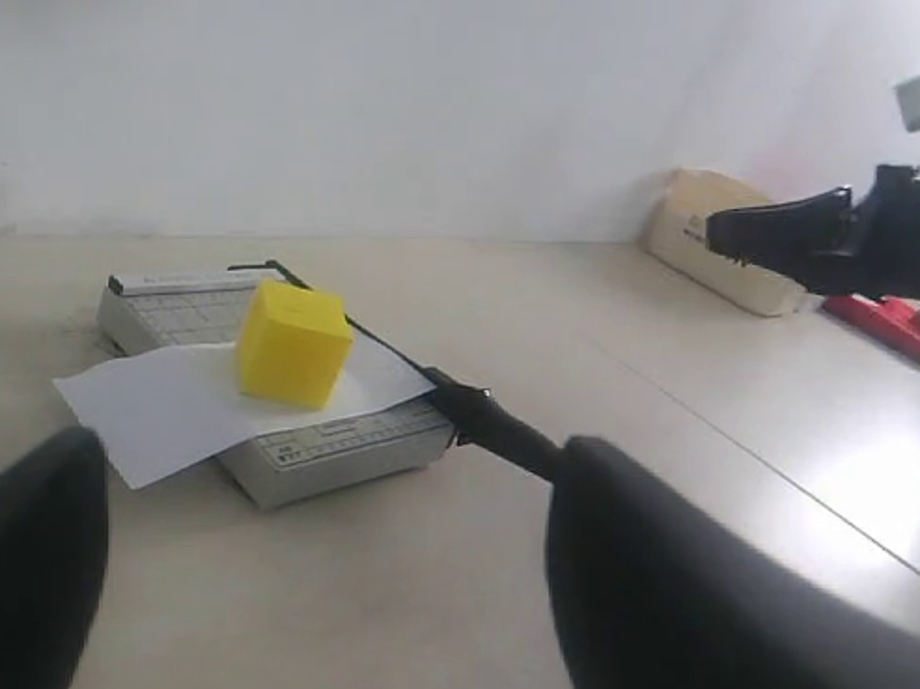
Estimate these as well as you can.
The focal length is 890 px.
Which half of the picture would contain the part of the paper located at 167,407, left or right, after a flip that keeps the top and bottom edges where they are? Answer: Right
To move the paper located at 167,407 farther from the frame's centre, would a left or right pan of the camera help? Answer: Right
